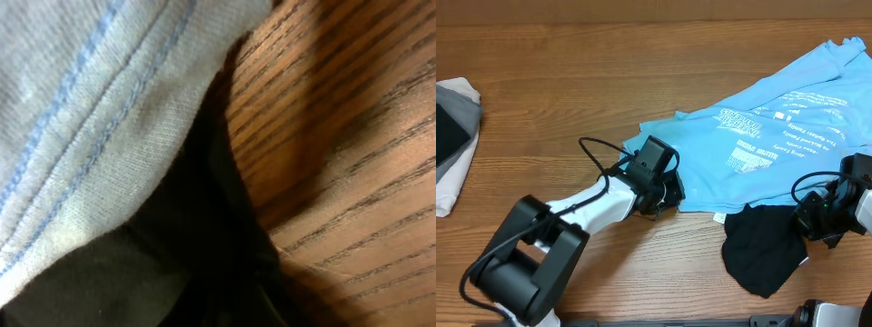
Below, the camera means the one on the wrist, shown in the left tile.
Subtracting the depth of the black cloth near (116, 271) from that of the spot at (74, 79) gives -40 mm.
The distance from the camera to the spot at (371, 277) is 92 mm.
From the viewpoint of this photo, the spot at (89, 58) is 66 mm away.
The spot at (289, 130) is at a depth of 73 mm.
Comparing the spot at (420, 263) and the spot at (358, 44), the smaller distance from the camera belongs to the spot at (358, 44).
